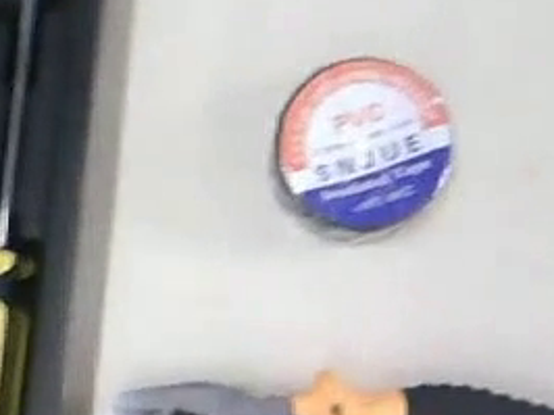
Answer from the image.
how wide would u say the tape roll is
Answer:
5.2 centimetres.
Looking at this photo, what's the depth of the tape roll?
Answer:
30.4 centimetres.
